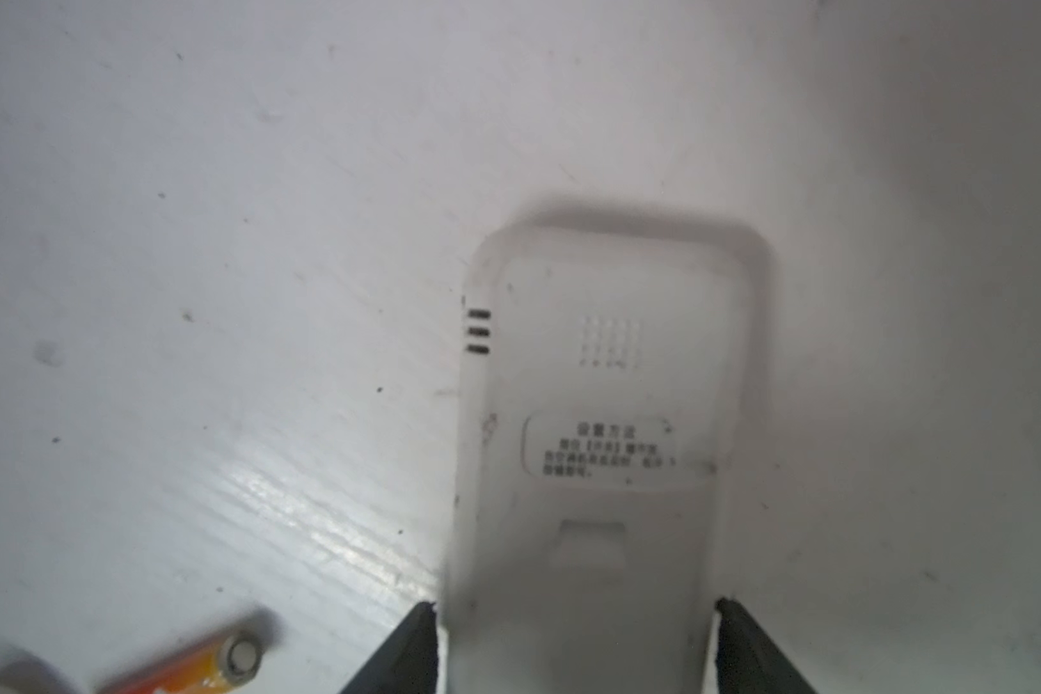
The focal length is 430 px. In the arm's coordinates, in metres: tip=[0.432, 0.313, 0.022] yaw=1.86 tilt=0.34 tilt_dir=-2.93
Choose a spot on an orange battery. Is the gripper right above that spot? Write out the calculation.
Orange battery: pixel (221, 667)
Where the gripper would land: (575, 623)
Offset right in the image ≈ -0.076 m
Offset up in the image ≈ -0.007 m
Image right, in the arm's axes = (cos(yaw), sin(yaw)) = (cos(1.86), sin(1.86)) = (-0.285, 0.958)
Image up, in the arm's axes = (-sin(yaw), cos(yaw)) = (-0.958, -0.285)
Move = offset right * image right + offset up * image up = -0.076 * (-0.285, 0.958) + (-0.007) * (-0.958, -0.285) = (0.028, -0.071) m
New position = tip + move = (0.432, 0.313) + (0.028, -0.071) = (0.460, 0.242) m
Length of the move = sqrt(0.028^2 + (-0.071)^2) = 0.076 m
Lined up (within 0.02 m)? 0.076 >= 0.02, so no
